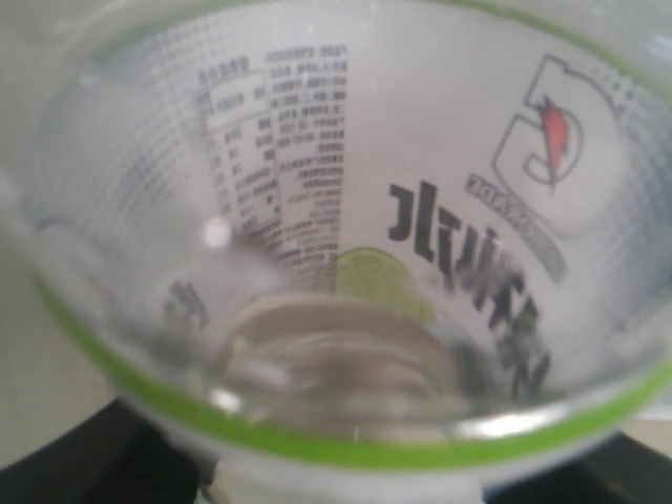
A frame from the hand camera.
Operator: Find the distance between the surface at x=41, y=433 and the camera. In cm, please. Round it.
Robot: 16
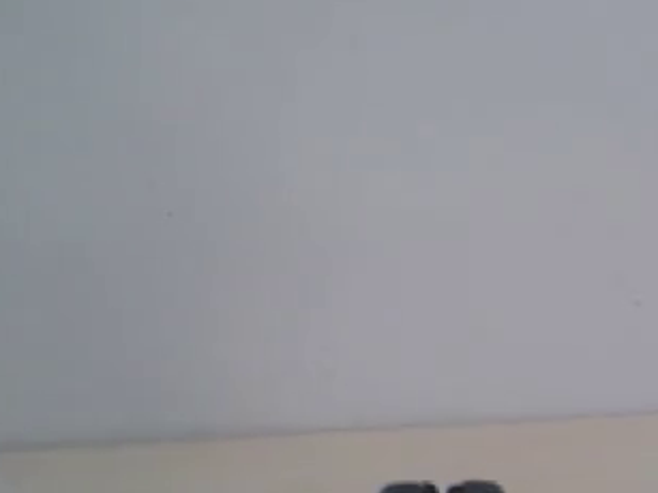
Operator: Find the distance between the surface at x=584, y=71 and the camera. In cm, please. Round it.
Robot: 59
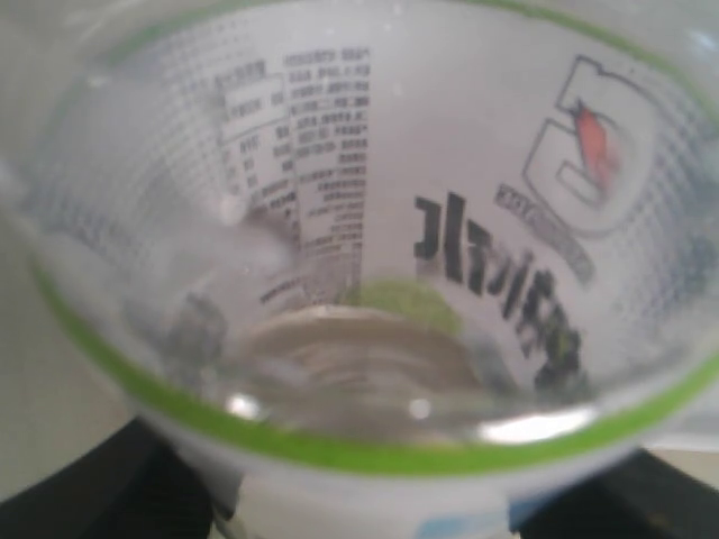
Operator: Find the distance between the surface at x=27, y=475 and the camera. In cm, please. Round it.
Robot: 16
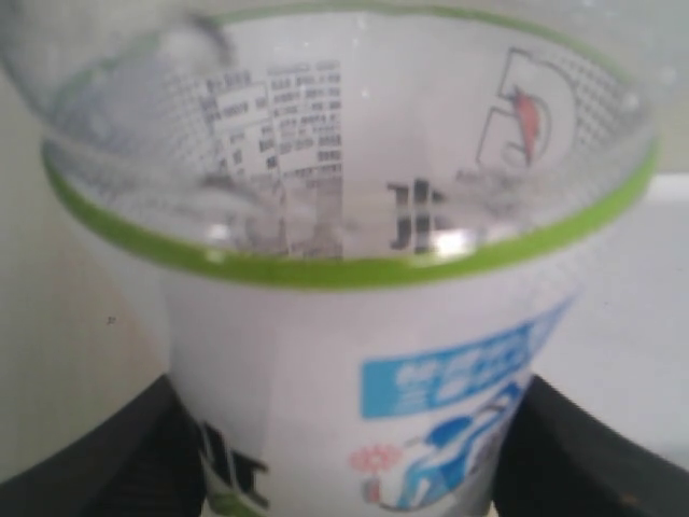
Operator: Find the distance between the surface at x=650, y=305 and the camera. In cm, please. Round it.
Robot: 24
